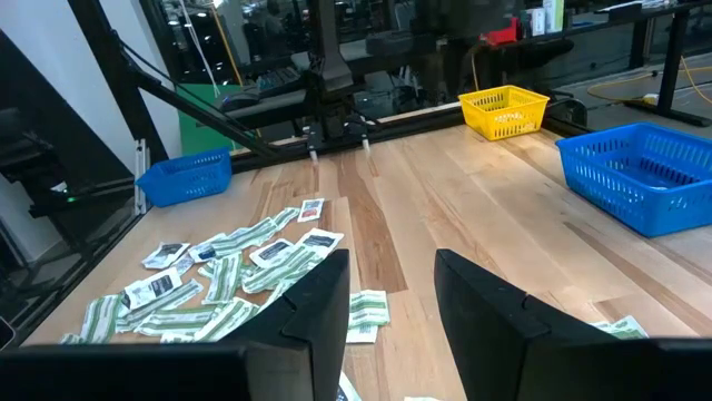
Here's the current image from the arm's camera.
[request] Depth comparison between point (339, 289) and point (535, 74): which is farther?
[reply] point (535, 74)
[request] Depth comparison between point (20, 334) and point (478, 117): which is farther?
[reply] point (478, 117)
[request] Depth comparison between point (633, 192) and point (172, 295): which is farther?
[reply] point (172, 295)
[request] What's the range from the camera to point (631, 167) (inches)? No need to be exact.
[reply] 17 in
[request] Quick check: how far is point (633, 192) from point (535, 74) (inches)? No need to be exact.
[reply] 145 in
[request] Can you estimate how far point (478, 117) is from point (339, 289) (inches)? No need to be exact.
[reply] 25 in
